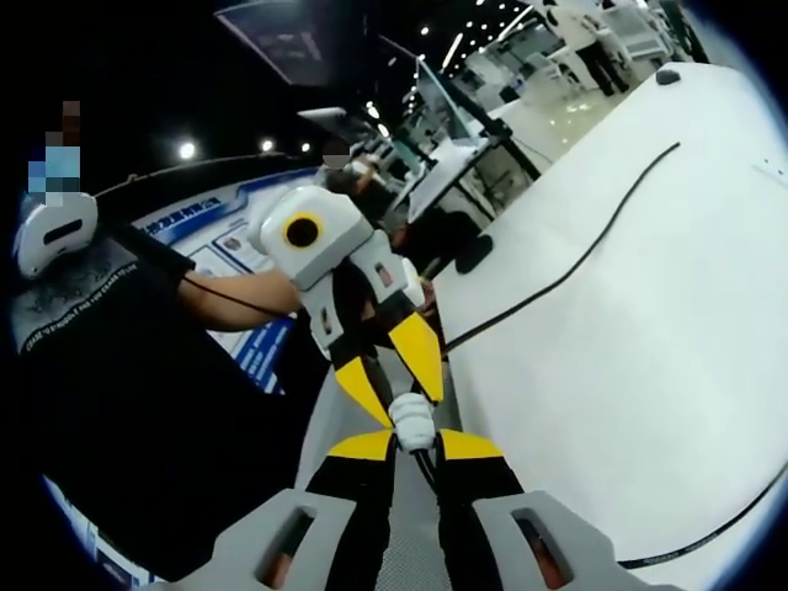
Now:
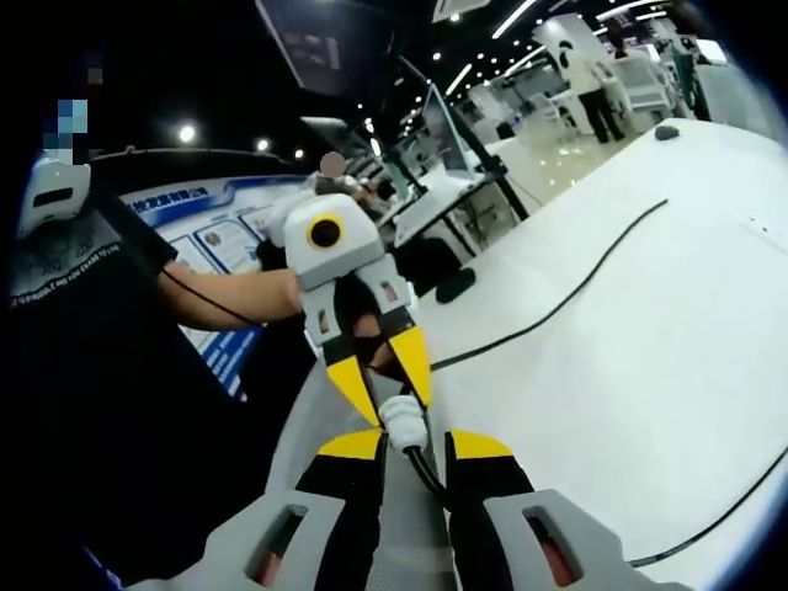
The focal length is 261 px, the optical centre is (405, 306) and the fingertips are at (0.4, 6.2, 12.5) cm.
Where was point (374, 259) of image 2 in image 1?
[361, 243]
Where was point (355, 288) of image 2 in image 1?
[352, 277]
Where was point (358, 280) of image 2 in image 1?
[354, 266]
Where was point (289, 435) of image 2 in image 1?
[316, 428]
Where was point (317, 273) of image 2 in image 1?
[308, 273]
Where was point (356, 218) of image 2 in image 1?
[334, 209]
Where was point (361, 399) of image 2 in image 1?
[369, 400]
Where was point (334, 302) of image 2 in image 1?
[333, 296]
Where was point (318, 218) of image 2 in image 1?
[292, 218]
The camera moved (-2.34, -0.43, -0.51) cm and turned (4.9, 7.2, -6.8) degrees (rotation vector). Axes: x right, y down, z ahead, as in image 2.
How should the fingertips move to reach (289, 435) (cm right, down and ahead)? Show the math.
Match in image 1: (316, 428)
Lens distortion: too large to triangulate
Estimated depth ≈ 26.1 cm
Right of the camera ≈ -13.7 cm
Down from the camera ≈ 15.4 cm
Offset = (right, down, depth) - fingertips = (-13.7, 15.4, 26.1) - (0.4, 6.2, 12.5) = (-14.1, 9.2, 13.6) cm
Between the fingers? no
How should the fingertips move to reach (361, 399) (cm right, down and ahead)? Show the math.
Match in image 1: (369, 400)
Lens distortion: small
Without the rotation = (369, 400) rotated by (-4.9, -7.2, 6.8) degrees = (320, 422)
Disparity in x = 320 - 361 = -41 px
Pixels from centre = 320 - 405 = -85 px
Depth = (focal length × move right - pixels from centre × move ahead) / disparity = (261 × (-2.34) - (-85) × (-0.51)) / (-41) = (-610.74 - 43.35) / (-41) = -654.09 / (-41) = 16.0 cm
Right of the camera ≈ -2.9 cm
Down from the camera ≈ 6.1 cm
Offset = (right, down, depth) - fingertips = (-2.9, 6.1, 16.0) - (0.4, 6.2, 12.5) = (-3.3, -0.1, 3.5) cm
Between the fingers? no
